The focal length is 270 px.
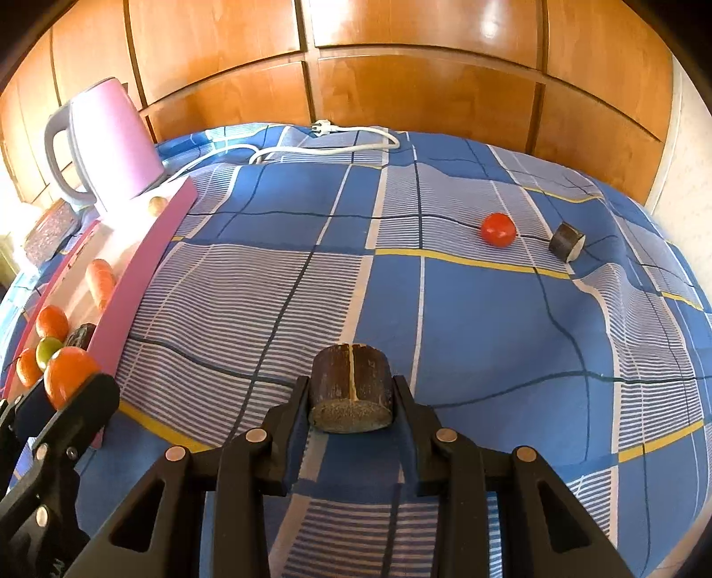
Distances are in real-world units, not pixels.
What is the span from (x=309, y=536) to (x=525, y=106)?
57.7 cm

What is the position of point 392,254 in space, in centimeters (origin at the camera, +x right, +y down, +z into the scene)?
(3.0, -4.0, 19.2)

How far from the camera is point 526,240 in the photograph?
200 mm

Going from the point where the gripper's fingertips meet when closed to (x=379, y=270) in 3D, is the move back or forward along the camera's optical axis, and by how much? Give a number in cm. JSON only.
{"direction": "forward", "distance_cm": 5.3}

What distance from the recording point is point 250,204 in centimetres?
25.2

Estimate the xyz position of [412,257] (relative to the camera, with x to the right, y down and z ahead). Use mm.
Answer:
(44, -37, 189)

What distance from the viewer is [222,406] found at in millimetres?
123

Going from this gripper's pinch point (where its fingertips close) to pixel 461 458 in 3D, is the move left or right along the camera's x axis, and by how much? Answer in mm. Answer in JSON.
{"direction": "right", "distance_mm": 31}

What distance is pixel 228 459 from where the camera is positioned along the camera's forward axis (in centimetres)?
6.5

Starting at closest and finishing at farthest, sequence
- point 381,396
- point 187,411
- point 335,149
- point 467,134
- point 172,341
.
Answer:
point 381,396 → point 187,411 → point 172,341 → point 335,149 → point 467,134

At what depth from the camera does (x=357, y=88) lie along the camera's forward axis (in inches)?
13.41

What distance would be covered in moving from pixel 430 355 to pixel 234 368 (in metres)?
0.10

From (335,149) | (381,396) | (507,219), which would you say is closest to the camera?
(381,396)

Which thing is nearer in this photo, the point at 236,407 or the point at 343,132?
the point at 236,407

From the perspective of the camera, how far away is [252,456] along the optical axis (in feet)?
0.23

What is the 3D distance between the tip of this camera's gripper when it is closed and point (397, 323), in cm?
4.6

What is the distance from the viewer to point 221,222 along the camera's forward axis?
0.778ft

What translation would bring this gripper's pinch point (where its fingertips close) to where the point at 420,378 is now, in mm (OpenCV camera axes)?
(34, -2, 1)

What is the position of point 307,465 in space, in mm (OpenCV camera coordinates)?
(-18, 67, 104)

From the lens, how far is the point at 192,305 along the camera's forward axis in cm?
16.9

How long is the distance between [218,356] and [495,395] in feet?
0.50

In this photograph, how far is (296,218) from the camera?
9.08 inches

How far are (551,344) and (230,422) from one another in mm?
186

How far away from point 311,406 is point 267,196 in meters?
0.23

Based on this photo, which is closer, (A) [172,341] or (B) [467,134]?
(A) [172,341]

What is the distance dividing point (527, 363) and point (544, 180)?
31.1cm
